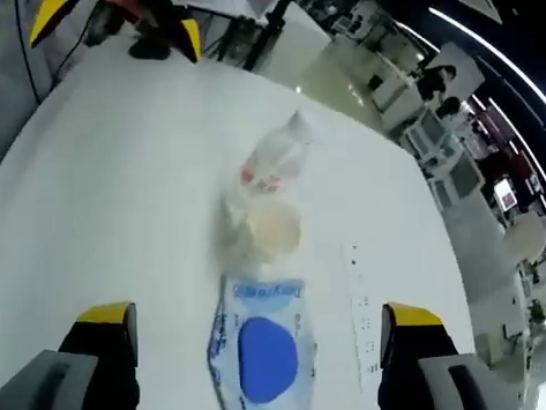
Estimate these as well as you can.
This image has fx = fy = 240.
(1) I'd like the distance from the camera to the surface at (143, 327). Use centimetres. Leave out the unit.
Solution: 21.2
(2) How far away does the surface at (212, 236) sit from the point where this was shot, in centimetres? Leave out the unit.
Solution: 31.4
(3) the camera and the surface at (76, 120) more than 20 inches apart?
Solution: No
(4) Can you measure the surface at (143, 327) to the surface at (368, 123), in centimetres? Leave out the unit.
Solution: 344.7
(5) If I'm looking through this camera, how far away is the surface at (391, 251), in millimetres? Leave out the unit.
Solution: 493
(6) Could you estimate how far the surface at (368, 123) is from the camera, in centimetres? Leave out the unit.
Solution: 306.5
